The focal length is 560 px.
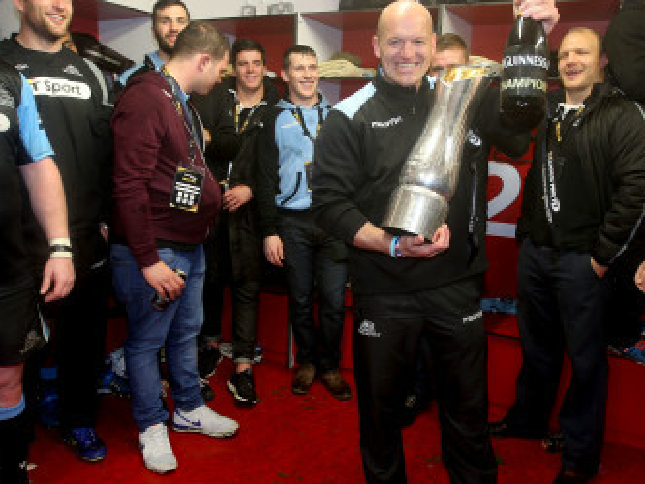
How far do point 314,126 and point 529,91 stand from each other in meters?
2.05

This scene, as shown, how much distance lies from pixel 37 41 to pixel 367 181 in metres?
1.59

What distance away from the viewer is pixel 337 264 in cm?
329

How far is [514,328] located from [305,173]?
152 centimetres

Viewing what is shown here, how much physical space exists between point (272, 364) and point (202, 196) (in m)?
1.65

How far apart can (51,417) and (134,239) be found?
1.23 metres

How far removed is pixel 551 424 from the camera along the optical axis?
9.37 ft

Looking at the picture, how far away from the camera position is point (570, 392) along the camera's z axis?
92.5 inches

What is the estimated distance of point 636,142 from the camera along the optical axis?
215 cm

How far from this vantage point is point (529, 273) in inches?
97.7

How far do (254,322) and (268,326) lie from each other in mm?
382

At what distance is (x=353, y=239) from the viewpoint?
1.76 metres

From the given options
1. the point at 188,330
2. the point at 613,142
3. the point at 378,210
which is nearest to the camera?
the point at 378,210

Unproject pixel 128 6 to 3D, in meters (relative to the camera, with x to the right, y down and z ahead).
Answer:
(-1.84, -2.27, 5.83)

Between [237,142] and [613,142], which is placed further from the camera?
[237,142]

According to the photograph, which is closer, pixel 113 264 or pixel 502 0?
pixel 113 264

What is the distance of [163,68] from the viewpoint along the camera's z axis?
261 centimetres

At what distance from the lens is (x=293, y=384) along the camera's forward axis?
11.1 ft

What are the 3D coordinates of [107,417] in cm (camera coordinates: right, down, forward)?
(-113, 94, 307)

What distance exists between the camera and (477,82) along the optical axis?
1693mm

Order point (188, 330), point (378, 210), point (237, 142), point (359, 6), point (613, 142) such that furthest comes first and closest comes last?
point (359, 6) > point (237, 142) > point (188, 330) > point (613, 142) > point (378, 210)

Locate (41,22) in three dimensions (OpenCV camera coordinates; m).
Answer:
(-1.12, -0.88, 2.47)

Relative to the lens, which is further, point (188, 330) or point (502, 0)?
point (502, 0)
